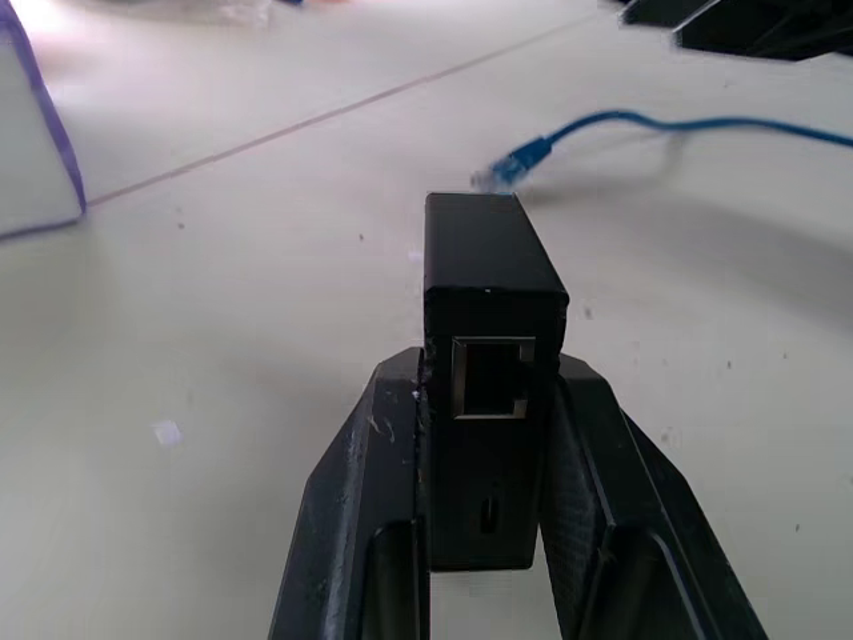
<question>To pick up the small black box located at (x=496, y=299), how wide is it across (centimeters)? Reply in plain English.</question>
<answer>The small black box located at (x=496, y=299) measures 1.9 centimeters across.</answer>
